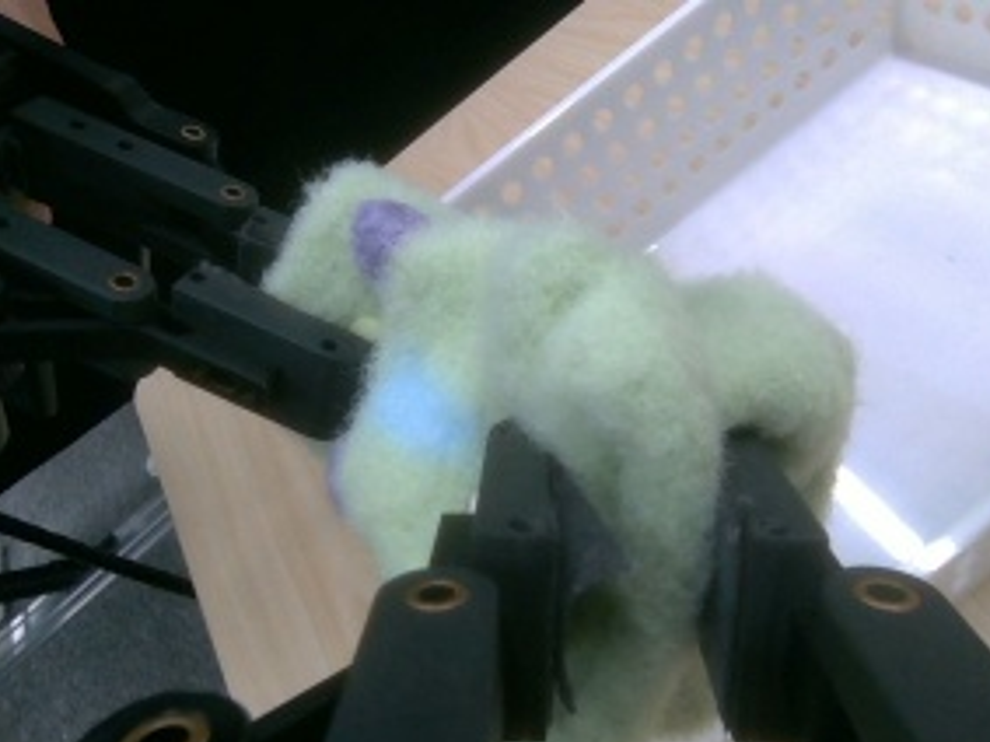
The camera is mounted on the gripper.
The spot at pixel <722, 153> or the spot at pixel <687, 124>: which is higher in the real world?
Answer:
spot at pixel <687, 124>
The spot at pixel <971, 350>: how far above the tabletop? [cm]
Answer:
0.0
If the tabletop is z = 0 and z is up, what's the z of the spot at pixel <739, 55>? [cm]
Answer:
5.2
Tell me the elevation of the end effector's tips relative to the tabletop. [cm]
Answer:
15.3
